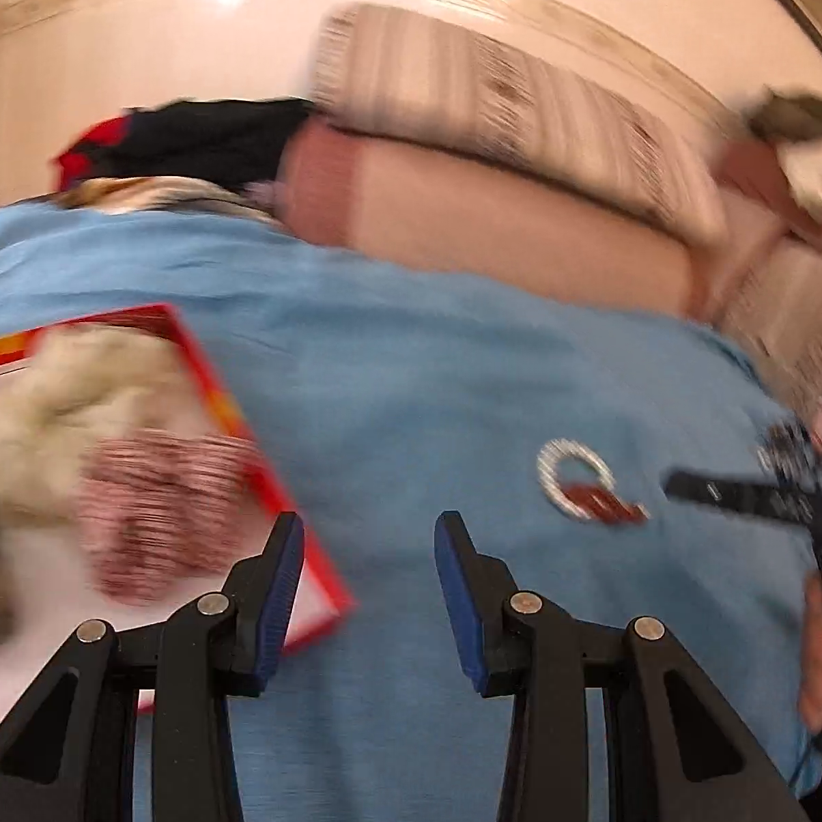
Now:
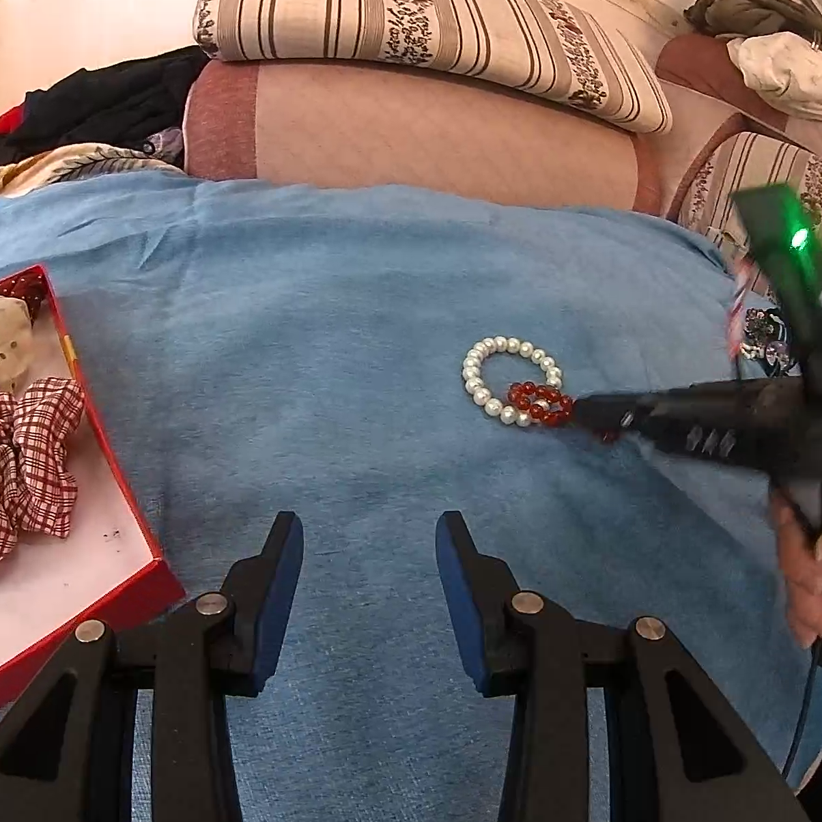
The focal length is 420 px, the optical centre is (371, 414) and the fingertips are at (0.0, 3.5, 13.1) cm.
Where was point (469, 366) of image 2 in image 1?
[541, 463]
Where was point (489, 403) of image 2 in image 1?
[556, 496]
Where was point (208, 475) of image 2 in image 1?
[344, 534]
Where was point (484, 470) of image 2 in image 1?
[552, 552]
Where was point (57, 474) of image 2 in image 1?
[232, 521]
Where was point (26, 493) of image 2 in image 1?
[202, 534]
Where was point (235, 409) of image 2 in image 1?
[360, 480]
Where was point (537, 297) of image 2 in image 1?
[598, 406]
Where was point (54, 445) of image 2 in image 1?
[232, 496]
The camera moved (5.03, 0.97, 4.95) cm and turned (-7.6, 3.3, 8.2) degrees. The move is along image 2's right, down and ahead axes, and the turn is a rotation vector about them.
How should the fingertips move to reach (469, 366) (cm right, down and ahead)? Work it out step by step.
Match in image 1: (541, 463)
Lens distortion: too large to triangulate
Depth by eye ≈ 23.5 cm
Right of the camera = (x − centre x) × depth / focal length = (469 − 371) × 23.5 / 420 = 5.5 cm
Down from the camera = (y − centre y) × depth / focal length = (366 − 414) × 23.5 / 420 = -2.7 cm
From the fingertips = (right, down, depth) − fingertips = (5.5, -2.7, 23.5) − (0.0, 3.5, 13.1) = (5.5, -6.2, 10.4) cm
Is that point where the fingertips would close? no
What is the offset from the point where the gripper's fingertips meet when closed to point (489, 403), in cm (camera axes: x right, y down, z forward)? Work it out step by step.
Match in image 1: (556, 496)
Lens distortion: too large to triangulate
Depth by eye ≈ 21.7 cm
Right of the camera ≈ 6.3 cm
Down from the camera ≈ -0.6 cm
From the fingertips = (right, down, depth) − fingertips = (6.3, -0.6, 21.7) − (0.0, 3.5, 13.1) = (6.3, -4.1, 8.6) cm
Is that point where the fingertips would close? no
